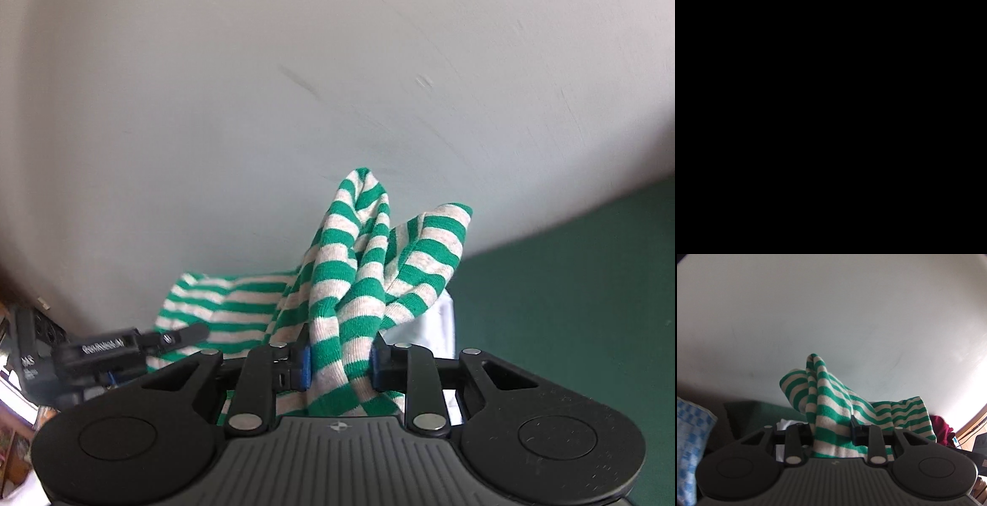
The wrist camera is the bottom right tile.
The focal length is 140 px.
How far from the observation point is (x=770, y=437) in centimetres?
8.0

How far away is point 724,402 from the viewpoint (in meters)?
0.297

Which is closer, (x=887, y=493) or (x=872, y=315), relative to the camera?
(x=887, y=493)

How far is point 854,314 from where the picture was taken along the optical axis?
0.222 m

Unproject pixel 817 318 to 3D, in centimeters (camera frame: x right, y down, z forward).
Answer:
(-3.2, -10.8, 21.6)

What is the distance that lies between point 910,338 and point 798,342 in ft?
0.733

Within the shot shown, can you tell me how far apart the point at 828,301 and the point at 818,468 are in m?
0.219

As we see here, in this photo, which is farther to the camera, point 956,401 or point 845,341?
point 956,401

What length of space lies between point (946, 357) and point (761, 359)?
464mm

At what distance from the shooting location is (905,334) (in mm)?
260

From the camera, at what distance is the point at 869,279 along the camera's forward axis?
18.0cm

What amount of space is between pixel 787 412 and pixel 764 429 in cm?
27.6

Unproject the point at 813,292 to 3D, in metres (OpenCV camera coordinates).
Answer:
(-0.036, -0.139, 0.185)

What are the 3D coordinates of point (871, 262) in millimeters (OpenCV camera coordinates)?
(53, -188, 159)

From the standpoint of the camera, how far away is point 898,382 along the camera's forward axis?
1.165 feet

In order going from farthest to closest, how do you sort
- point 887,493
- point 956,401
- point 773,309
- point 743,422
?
point 956,401
point 743,422
point 773,309
point 887,493

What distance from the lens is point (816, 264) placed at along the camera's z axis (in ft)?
0.505

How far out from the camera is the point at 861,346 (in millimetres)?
267

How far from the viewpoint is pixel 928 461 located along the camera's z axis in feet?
0.176

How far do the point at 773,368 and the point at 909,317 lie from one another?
0.284m

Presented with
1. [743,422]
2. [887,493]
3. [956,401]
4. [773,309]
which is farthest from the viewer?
[956,401]

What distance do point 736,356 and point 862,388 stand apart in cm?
28.9
